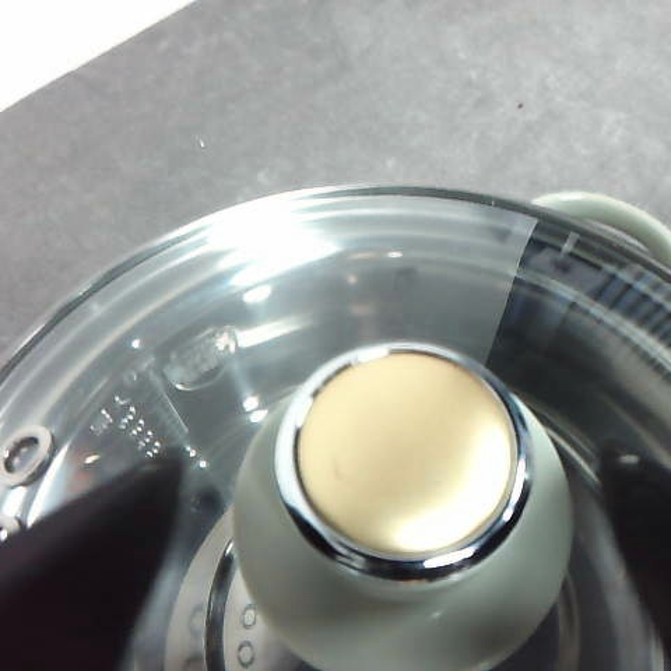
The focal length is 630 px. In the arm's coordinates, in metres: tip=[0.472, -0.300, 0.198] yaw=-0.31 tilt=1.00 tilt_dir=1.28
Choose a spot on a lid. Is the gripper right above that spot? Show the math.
Lid: at (174, 355)
Where the gripper would land: (390, 464)
Offset right in the picture: about -0.069 m
Offset up in the picture: about 0.058 m
Picture right, in the arm's axes = (cos(yaw), sin(yaw)) = (cos(-0.31), sin(-0.31)) = (0.952, -0.305)
Picture up, in the arm's axes = (-sin(yaw), cos(yaw)) = (0.305, 0.952)
Move = offset right * picture right + offset up * picture up = -0.069 * (0.952, -0.305) + 0.058 * (0.305, 0.952) = (-0.048, 0.076) m
Target = tip + move = (0.472, -0.300) + (-0.048, 0.076) = (0.424, -0.224) m
Length of the move = sqrt((-0.048)^2 + 0.076^2) = 0.090 m
Lined up (within 0.02 m)? 0.090 >= 0.02, so no
